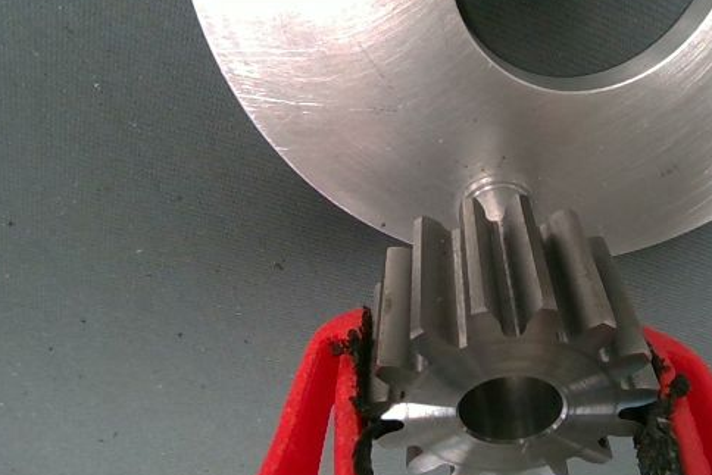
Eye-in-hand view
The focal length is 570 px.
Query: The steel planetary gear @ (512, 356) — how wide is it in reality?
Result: 1.4in
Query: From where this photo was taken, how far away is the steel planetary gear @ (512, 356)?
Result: 2.9in
